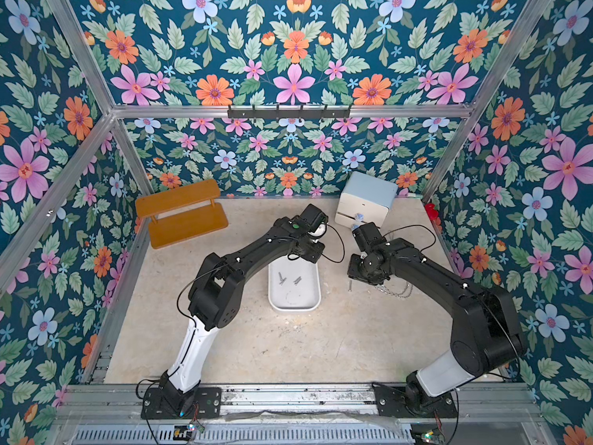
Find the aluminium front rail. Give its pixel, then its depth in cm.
(280, 415), 73.2 cm
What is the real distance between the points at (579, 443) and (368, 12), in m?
1.135
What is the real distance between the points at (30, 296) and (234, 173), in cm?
74.8
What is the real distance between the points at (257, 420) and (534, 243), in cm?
85.6
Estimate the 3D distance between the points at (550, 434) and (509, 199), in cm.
60.5
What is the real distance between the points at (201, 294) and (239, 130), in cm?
65.5
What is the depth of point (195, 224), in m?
1.139
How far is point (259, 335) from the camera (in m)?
0.867
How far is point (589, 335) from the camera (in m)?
0.627
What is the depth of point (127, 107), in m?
0.954
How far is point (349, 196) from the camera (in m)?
1.022
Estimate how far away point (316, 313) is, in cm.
90.5
